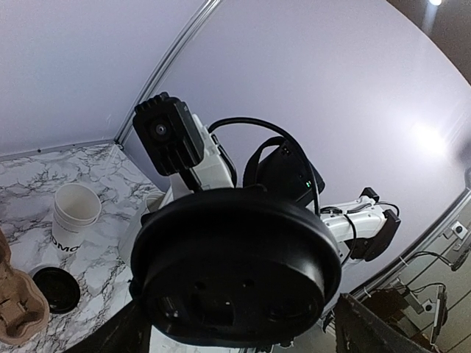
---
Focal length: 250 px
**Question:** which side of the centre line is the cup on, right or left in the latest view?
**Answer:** left

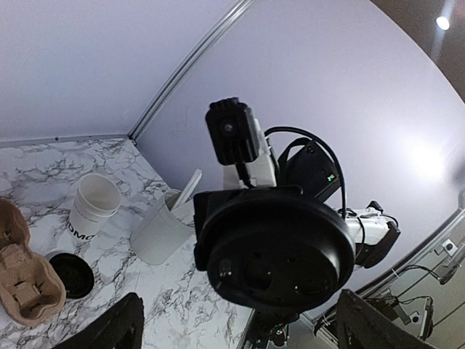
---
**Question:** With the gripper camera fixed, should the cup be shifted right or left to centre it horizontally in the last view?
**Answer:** right

